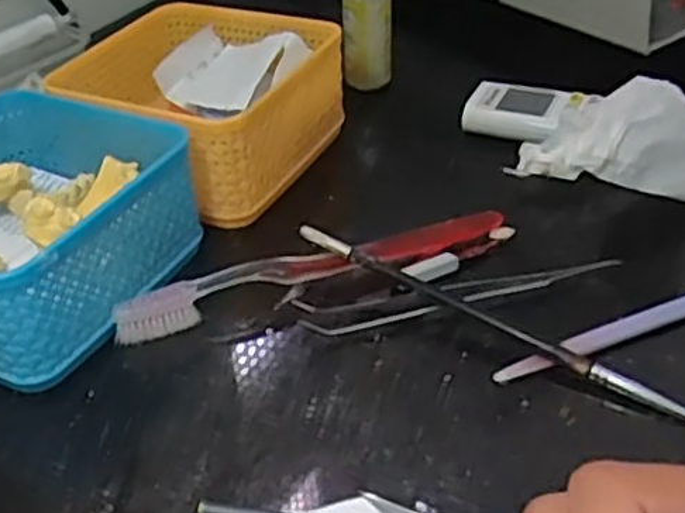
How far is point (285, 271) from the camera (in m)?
0.393
